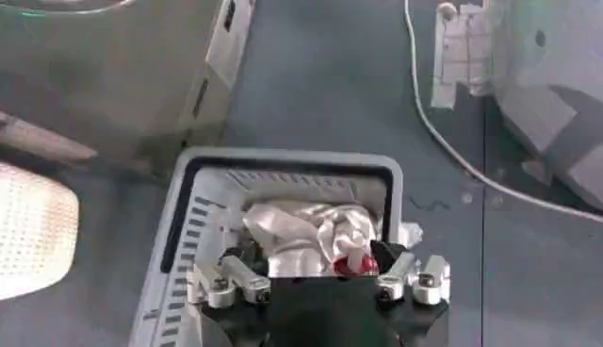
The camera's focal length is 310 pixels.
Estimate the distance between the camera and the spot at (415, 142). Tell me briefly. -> The spot at (415, 142) sits about 22.8 inches away.
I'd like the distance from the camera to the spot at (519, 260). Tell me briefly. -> Maybe 19.1 inches.
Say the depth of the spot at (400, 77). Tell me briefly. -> I'd say 24.5 inches.
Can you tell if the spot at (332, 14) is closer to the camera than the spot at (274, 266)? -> no
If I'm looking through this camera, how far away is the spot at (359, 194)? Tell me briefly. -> About 16.4 inches from the camera.
